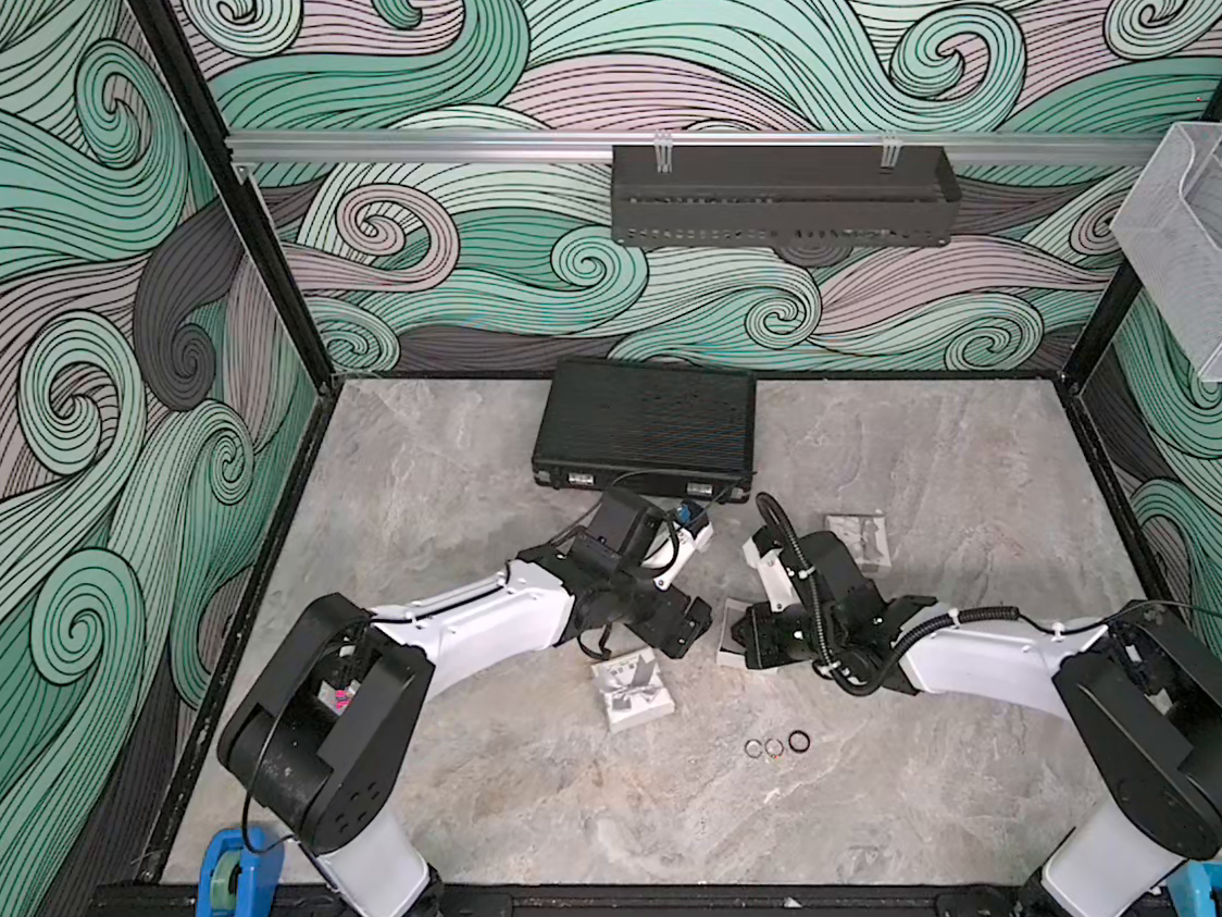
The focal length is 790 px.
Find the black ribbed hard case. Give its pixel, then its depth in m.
(691, 409), 1.110 m
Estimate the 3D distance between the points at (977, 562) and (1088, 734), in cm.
55.4
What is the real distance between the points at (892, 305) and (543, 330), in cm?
53.3
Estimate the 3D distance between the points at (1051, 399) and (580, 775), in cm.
88.1
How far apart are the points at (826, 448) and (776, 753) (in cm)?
45.0
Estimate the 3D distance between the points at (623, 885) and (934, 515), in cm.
60.7
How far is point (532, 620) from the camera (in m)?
0.61
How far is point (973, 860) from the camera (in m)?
0.80
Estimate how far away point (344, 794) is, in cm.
45.0
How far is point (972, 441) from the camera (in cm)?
116.3
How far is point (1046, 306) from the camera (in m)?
1.19
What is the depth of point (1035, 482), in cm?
110.9
